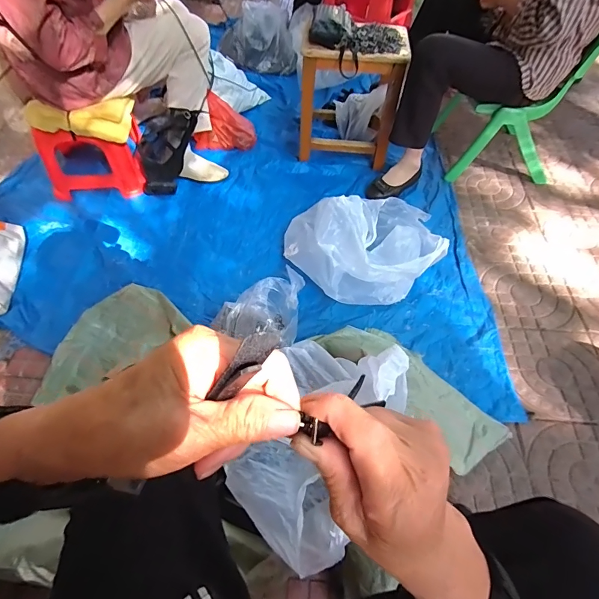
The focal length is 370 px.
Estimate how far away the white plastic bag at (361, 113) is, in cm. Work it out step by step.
Endpoints: (370, 91), (370, 141)
Real size ~ 18.6 cm
Size in pixels = 141 - 91 = 50 px
Distance = focal length * real size / size in pixels = 370 * 18.6 / 50 = 137.6 cm
